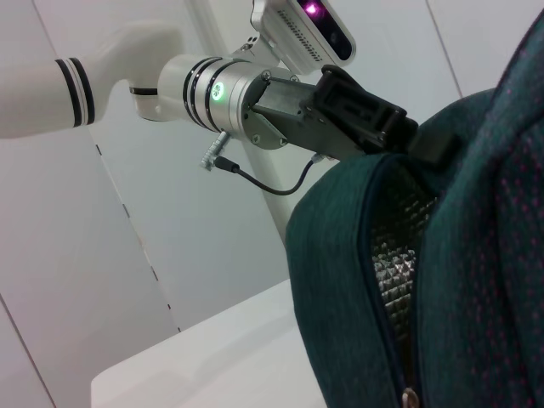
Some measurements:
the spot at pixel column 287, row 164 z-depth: 127 cm.
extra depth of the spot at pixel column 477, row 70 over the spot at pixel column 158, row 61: 19 cm.
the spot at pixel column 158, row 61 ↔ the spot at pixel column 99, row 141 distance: 92 cm.
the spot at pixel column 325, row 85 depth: 26 cm.
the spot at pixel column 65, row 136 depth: 128 cm.
